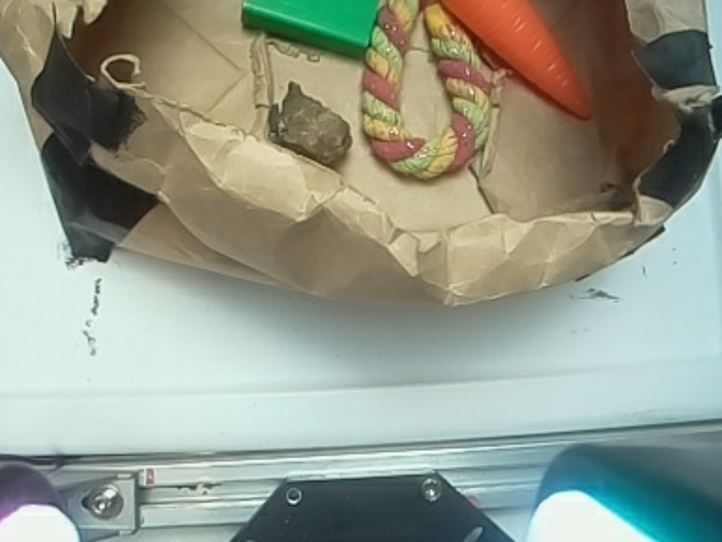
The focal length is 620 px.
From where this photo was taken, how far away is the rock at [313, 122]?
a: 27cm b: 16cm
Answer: a
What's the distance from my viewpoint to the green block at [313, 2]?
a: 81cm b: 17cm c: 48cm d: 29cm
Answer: d
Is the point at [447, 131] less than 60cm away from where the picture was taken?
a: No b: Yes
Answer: b
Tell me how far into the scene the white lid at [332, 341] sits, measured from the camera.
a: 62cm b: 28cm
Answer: b
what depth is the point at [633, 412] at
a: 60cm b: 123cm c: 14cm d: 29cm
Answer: d
